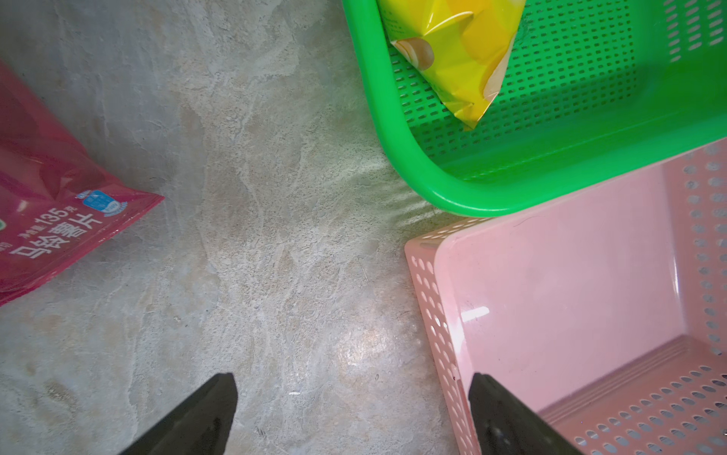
Lateral offset direction of the pink basket near (571, 296) relative to the TCP: left or right?
Right.
Lateral offset direction of the magenta bag near (66, 206) relative to the TCP: left or right?
Left.
Please estimate how far the pink basket near (571, 296) lies ahead of the gripper tips along its pointing axis.
Approx. 147 mm.
Vertically, in the tool's frame, how far is it from the tool tip's line to the magenta bag near (66, 206)?
41 mm up.
